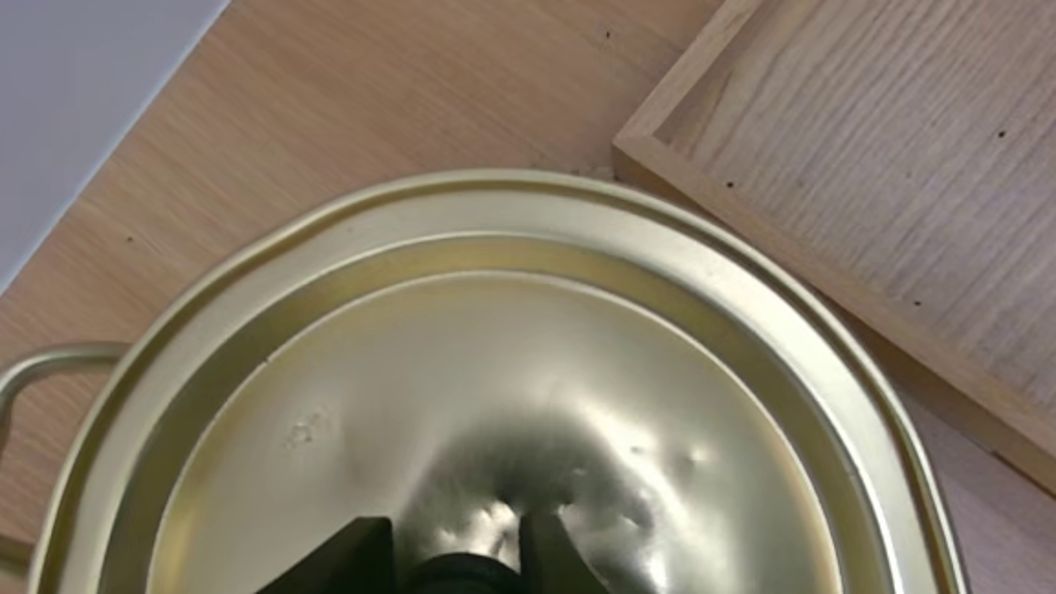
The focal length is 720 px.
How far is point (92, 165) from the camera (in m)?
0.243
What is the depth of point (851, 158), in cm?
19.6
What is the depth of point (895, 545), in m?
0.123
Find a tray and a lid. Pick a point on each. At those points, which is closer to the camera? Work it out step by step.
Tray: at (884, 110), depth: about 19.6 cm
Lid: at (453, 354), depth: about 14.1 cm
Comparison: 14.1 < 19.6
Answer: lid
